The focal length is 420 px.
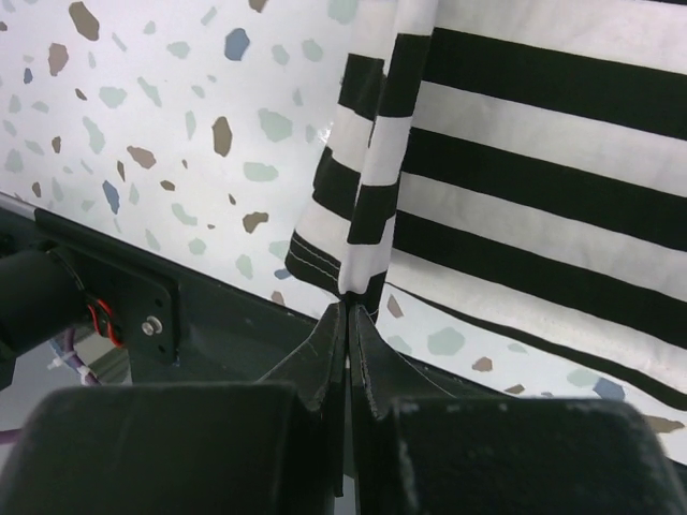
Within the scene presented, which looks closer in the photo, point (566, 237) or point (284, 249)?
point (566, 237)

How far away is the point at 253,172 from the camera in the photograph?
222 millimetres

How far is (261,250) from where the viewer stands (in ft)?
0.794

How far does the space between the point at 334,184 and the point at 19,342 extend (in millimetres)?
225

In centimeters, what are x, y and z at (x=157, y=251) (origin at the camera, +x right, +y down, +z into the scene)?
(-12.8, -0.8, 27.6)

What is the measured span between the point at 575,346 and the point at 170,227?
235 mm

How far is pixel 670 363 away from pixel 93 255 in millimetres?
335

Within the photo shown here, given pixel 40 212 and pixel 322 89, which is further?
pixel 40 212

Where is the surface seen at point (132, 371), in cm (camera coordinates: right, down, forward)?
(-17.3, 8.5, 33.0)

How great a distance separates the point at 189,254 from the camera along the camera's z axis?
26.5 cm

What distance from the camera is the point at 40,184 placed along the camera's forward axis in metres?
0.293

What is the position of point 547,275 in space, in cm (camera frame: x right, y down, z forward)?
(8.7, 0.5, 18.6)

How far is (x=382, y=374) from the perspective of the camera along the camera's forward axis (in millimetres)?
84

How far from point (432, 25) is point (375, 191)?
67mm

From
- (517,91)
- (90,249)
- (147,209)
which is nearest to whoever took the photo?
(517,91)

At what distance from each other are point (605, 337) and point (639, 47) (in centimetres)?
11.7

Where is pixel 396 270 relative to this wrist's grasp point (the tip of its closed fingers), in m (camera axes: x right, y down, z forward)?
(0.023, -0.015, 0.060)

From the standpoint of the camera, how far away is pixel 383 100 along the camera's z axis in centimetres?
16.8

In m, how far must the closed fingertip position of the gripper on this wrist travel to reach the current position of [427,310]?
0.078

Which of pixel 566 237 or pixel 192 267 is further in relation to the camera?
pixel 192 267

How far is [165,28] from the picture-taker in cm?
20.7

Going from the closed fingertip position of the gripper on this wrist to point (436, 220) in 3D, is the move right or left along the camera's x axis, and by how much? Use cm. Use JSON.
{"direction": "right", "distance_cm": 3.9}

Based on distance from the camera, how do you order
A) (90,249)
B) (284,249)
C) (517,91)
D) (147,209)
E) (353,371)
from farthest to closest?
(90,249), (147,209), (284,249), (517,91), (353,371)

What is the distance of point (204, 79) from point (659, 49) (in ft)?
0.631

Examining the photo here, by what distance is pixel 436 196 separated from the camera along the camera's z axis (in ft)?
0.612

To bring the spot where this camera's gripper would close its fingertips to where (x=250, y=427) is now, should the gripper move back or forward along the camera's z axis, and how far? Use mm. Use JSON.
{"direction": "back", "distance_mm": 118}

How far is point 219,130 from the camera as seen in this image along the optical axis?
0.220 metres
